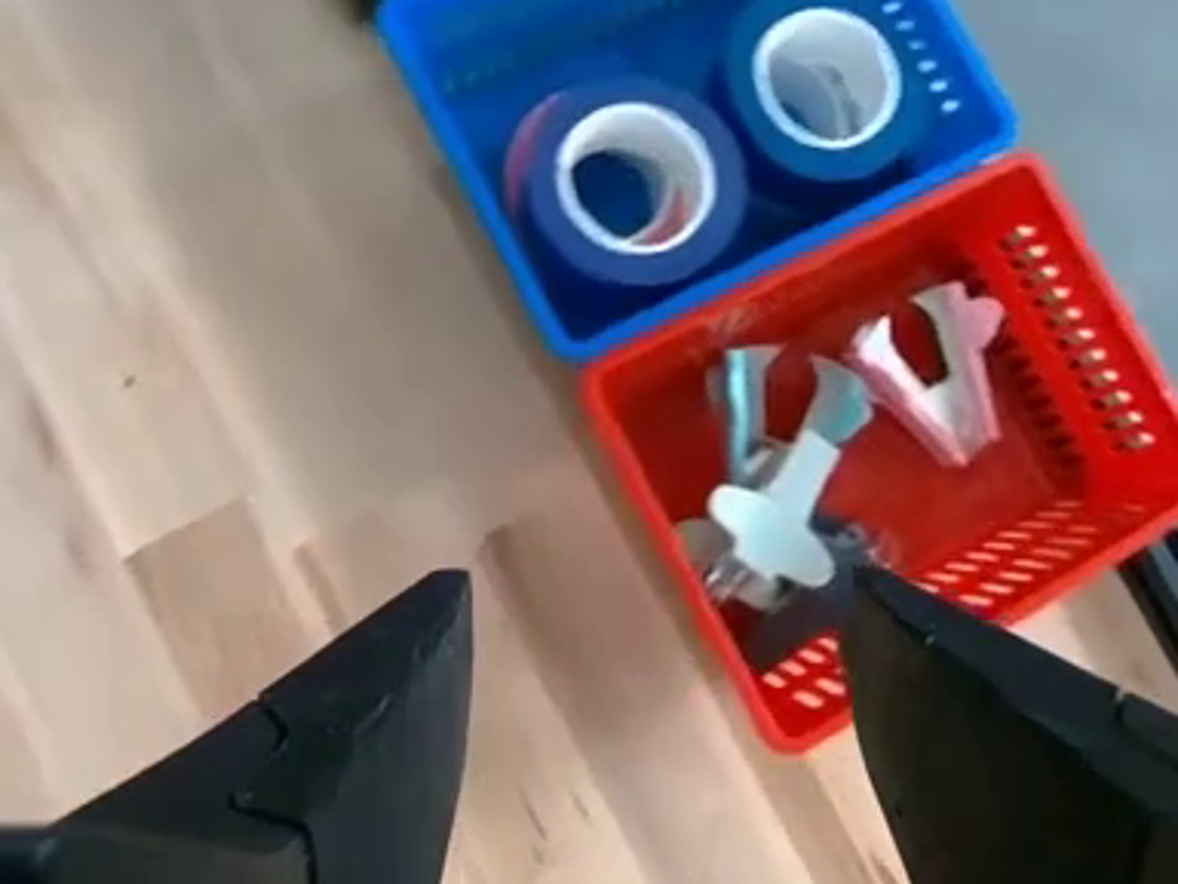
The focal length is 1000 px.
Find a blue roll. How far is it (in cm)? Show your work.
Location: (642, 237)
Endpoints: (624, 78), (624, 283)
Apparent span = 283 − 78 = 205 px
Actual span ≈ 5.9 cm
Depth = focal length × actual span / apparent span = 1000 × 5.9 / 205 = 28.8 cm
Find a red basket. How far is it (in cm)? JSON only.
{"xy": [998, 529], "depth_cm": 31.8}
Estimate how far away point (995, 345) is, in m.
0.320
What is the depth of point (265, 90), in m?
0.314
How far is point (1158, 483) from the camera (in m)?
0.287
